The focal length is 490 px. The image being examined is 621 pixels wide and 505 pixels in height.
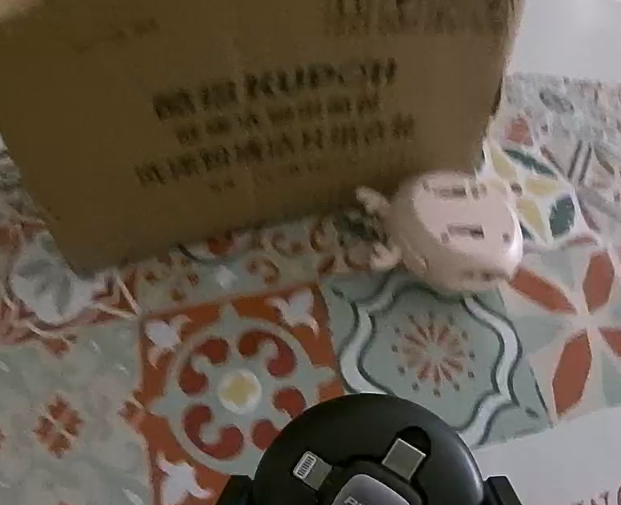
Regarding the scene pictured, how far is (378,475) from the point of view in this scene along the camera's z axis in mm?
93

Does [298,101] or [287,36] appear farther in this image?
[298,101]

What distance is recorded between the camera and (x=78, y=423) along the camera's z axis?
8.04 inches

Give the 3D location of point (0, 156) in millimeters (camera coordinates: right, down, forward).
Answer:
(-248, -91, 336)

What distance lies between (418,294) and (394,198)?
5.0cm

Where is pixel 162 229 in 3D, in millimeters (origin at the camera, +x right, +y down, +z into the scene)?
(-75, -14, 244)

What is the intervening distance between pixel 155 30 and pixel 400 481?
0.549 ft

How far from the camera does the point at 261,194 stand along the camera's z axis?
247 millimetres

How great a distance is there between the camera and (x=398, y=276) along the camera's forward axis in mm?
251

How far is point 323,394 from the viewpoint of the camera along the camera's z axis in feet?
0.694

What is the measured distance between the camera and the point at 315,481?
0.309 ft

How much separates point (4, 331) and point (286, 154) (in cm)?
18.0

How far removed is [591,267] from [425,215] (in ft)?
0.381

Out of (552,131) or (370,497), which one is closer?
(370,497)

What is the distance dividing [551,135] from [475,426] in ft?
0.793

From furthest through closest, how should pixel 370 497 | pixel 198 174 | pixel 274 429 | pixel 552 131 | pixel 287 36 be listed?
pixel 552 131, pixel 198 174, pixel 274 429, pixel 287 36, pixel 370 497

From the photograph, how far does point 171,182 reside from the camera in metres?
0.223

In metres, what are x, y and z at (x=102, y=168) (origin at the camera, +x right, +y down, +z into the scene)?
(-0.092, -0.041, 0.204)

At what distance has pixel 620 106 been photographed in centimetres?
37.7

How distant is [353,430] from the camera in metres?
0.099

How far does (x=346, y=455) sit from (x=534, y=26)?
53.2cm

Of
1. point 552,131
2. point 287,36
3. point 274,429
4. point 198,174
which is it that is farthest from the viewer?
point 552,131

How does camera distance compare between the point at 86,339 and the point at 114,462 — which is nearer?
the point at 114,462
